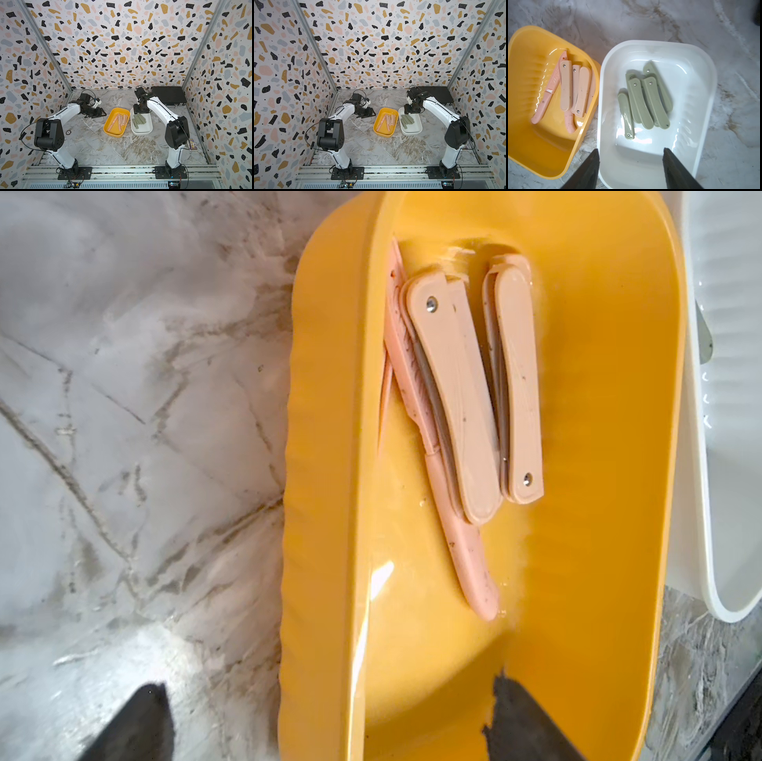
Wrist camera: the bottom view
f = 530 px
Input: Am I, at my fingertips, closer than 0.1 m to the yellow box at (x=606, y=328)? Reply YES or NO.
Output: NO
